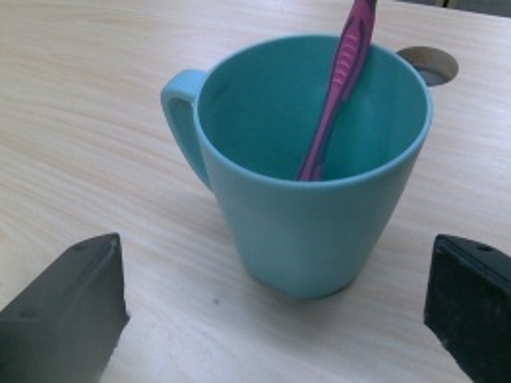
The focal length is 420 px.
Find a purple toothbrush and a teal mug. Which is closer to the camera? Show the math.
Purple toothbrush: pixel (357, 35), depth ≈ 16.4 cm
Teal mug: pixel (242, 109), depth ≈ 19.5 cm
Comparison: 16.4 < 19.5
Answer: purple toothbrush
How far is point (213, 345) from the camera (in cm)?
21.1
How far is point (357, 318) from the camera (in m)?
0.212
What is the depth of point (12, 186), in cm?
28.8
